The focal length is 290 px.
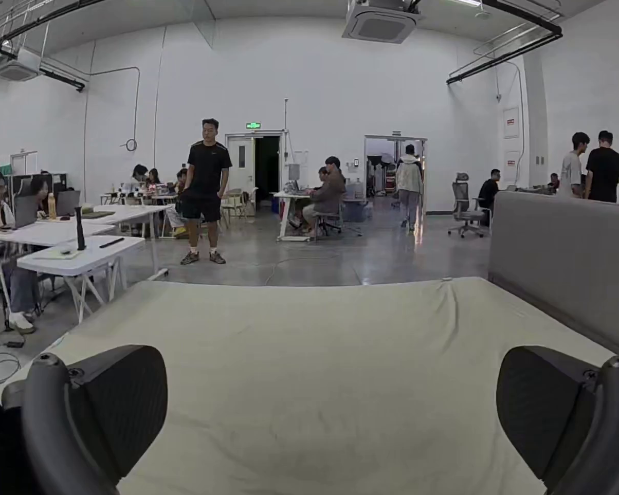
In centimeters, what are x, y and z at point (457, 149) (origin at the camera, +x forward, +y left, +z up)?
(704.4, -409.1, 262.1)

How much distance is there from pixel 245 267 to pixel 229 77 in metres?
5.469

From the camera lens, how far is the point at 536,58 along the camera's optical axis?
16.665ft

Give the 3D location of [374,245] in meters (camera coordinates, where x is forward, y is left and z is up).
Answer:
(4.503, -1.012, 0.021)

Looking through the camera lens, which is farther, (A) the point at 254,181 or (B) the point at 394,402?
(A) the point at 254,181

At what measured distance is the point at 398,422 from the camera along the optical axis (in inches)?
24.52

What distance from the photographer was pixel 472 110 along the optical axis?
6.750m

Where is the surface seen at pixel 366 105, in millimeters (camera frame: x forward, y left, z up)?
(6685, -1435, 3579)

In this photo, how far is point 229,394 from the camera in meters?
0.736

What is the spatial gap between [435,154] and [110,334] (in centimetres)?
789.8

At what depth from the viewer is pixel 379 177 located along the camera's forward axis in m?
7.628

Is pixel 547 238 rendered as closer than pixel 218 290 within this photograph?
Yes

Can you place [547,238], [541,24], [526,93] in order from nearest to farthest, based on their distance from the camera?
[547,238] → [541,24] → [526,93]

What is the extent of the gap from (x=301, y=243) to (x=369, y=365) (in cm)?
381.7

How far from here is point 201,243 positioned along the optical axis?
177.99 inches

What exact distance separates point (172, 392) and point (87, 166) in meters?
8.864

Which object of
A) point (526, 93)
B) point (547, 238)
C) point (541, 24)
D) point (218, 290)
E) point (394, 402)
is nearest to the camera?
point (394, 402)

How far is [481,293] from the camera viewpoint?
1313 mm

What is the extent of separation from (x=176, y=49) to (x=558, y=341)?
8879 mm

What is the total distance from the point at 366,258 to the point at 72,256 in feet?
11.075

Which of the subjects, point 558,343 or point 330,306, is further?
point 330,306

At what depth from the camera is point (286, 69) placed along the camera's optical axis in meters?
6.368

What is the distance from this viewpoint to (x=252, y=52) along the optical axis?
6.203 meters
